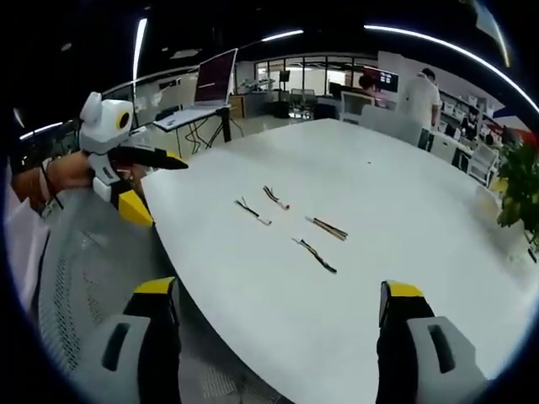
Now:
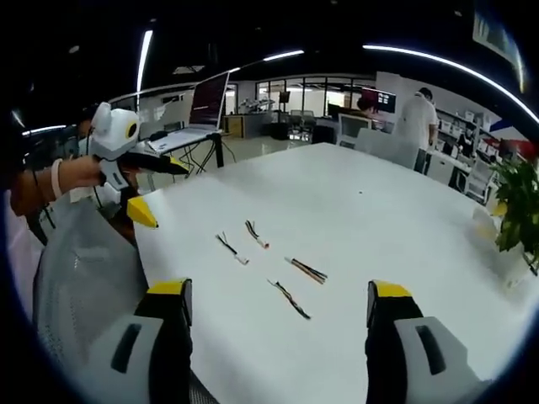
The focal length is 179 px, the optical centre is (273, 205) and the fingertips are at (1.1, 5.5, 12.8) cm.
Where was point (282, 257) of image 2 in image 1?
[303, 217]
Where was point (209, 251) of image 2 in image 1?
[229, 215]
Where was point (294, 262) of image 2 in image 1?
[316, 221]
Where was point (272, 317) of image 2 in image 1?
[300, 273]
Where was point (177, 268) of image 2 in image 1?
[197, 235]
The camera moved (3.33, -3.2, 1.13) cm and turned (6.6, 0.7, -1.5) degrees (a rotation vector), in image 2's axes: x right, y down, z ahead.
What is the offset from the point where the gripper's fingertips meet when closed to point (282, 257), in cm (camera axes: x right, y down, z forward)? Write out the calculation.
Match in image 1: (303, 217)
Lens distortion: small
With the camera's turn undone = (303, 217) rotated by (-6.6, -0.7, 1.5) degrees = (301, 239)
Parallax in x = 301 - 282 = 19 px
Pixels from centre = 301 - 273 = 28 px
Depth = (focal length · move right - pixels from centre · move ahead) / parallax = (179 · 3.33 - 28 · 1.13) / 19 = (596.07 - 31.64) / 19 = 564.43 / 19 = 29.7 cm
Right of the camera ≈ 1.5 cm
Down from the camera ≈ 8.9 cm
From the fingertips = (right, down, depth) - fingertips = (1.5, 8.9, 29.7) - (1.1, 5.5, 12.8) = (0.4, 3.4, 16.9) cm
Between the fingers? no
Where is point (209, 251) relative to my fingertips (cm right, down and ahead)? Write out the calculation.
Match in image 1: (229, 215)
Lens distortion: too large to triangulate
Estimated depth ≈ 31.3 cm
Right of the camera ≈ -12.2 cm
Down from the camera ≈ 8.5 cm
From the fingertips = (right, down, depth) - fingertips = (-12.2, 8.5, 31.3) - (1.1, 5.5, 12.8) = (-13.3, 3.0, 18.5) cm
Between the fingers? no
